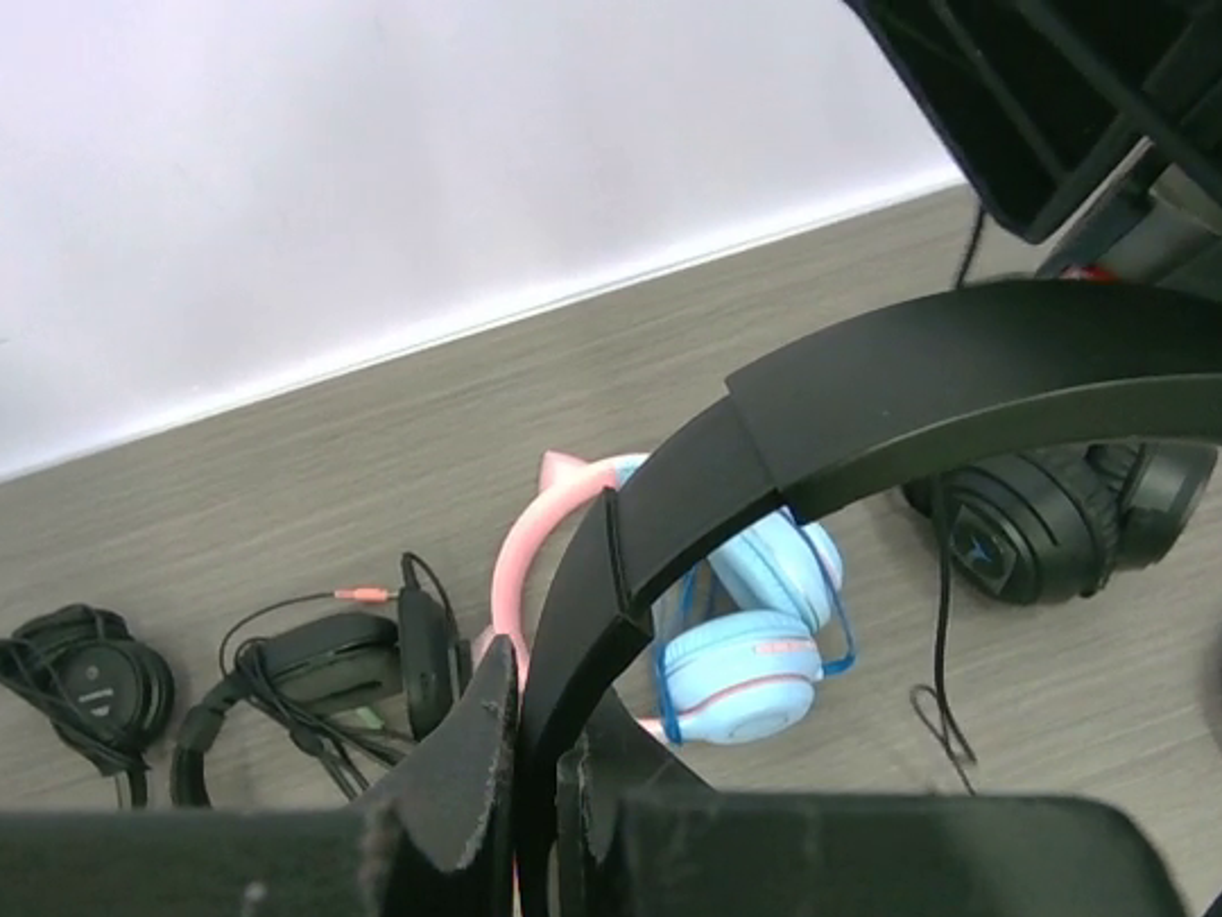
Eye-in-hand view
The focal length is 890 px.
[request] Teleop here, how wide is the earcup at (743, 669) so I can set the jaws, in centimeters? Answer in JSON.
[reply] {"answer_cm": 8.2}
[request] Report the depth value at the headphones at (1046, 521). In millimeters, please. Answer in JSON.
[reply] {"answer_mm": 453}
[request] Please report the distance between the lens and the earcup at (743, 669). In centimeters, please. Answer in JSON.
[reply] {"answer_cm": 46.1}
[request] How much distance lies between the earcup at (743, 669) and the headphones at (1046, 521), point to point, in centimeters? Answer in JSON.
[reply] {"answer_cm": 17.3}
